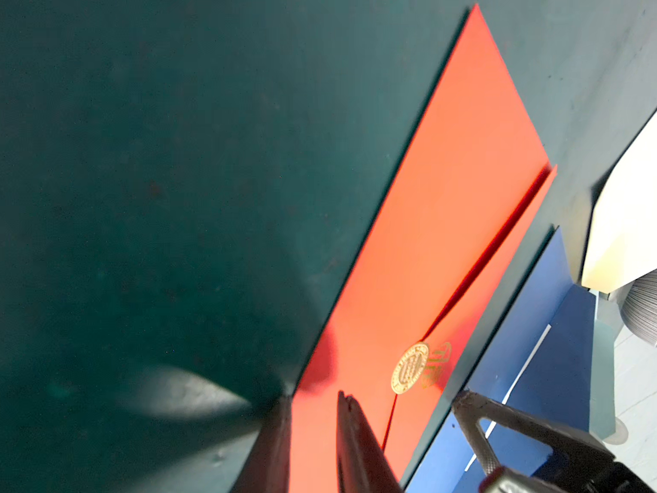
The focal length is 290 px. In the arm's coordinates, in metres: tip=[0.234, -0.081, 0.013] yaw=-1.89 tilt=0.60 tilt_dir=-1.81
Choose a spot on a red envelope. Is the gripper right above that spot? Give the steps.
Red envelope: pixel (474, 178)
Where the gripper would land: (308, 398)
Offset right in the image ~ 0.078 m
Offset up in the image ~ 0.061 m
Image right, in the arm's axes = (cos(yaw), sin(yaw)) = (cos(-1.89), sin(-1.89)) = (-0.314, -0.949)
Image up, in the arm's axes = (-sin(yaw), cos(yaw)) = (0.949, -0.314)
Move = offset right * image right + offset up * image up = 0.078 * (-0.314, -0.949) + 0.061 * (0.949, -0.314) = (0.033, -0.093) m
Target = tip + move = (0.234, -0.081) + (0.033, -0.093) = (0.267, -0.174) m
Distance to move = sqrt(0.033**2 + (-0.093)**2) = 0.099 m
Lined up (within 0.02 m)? 0.099 >= 0.02, so no
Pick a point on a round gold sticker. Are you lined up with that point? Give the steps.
Round gold sticker: pixel (408, 371)
Where the gripper would land: (308, 398)
Offset right in the image ~ 0.055 m
Offset up in the image ~ -0.019 m (measured in the arm's xy plane; from this camera angle, the point appears above the landing spot)
Image right, in the arm's axes = (cos(yaw), sin(yaw)) = (cos(-1.89), sin(-1.89)) = (-0.314, -0.949)
Image up, in the arm's axes = (-sin(yaw), cos(yaw)) = (0.949, -0.314)
Move = offset right * image right + offset up * image up = 0.055 * (-0.314, -0.949) + (-0.019) * (0.949, -0.314) = (-0.035, -0.046) m
Target = tip + move = (0.234, -0.081) + (-0.035, -0.046) = (0.199, -0.127) m
Distance to move = sqrt((-0.035)**2 + (-0.046)**2) = 0.058 m
Lined up (within 0.02 m)? 0.058 >= 0.02, so no
